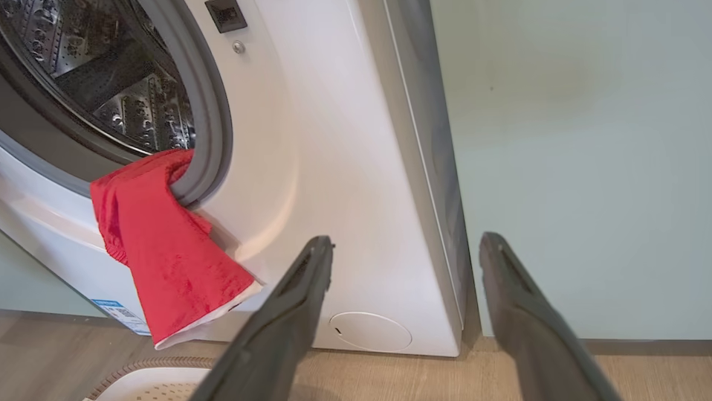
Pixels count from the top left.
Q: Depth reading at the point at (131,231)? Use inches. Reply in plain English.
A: 16.5 in from the camera.
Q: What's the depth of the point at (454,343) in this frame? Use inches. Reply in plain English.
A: Close to 18.2 in.
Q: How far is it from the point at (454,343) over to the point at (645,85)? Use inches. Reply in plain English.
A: Just about 14.8 in.
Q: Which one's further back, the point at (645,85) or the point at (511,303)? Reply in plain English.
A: Farther: the point at (645,85)
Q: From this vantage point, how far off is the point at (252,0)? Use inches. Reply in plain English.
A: Depth: 9.4 in.
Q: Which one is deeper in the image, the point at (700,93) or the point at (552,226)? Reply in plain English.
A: The point at (552,226) is the farther one.
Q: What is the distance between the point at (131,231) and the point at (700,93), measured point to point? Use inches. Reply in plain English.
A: Just about 20.3 in.
